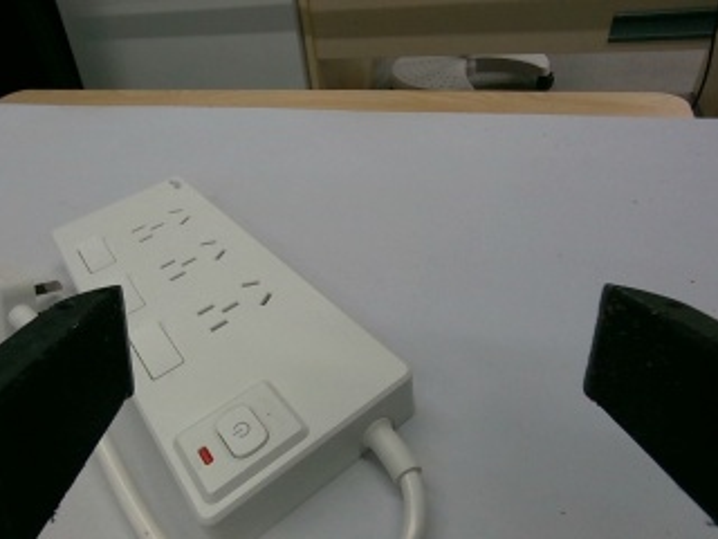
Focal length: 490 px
What depth does the camera see point (252, 223) at, in m? Digits only.
0.302
Point to the round power button, then give the depth in m.
(238, 430), 0.159 m
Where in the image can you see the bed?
no bed in view
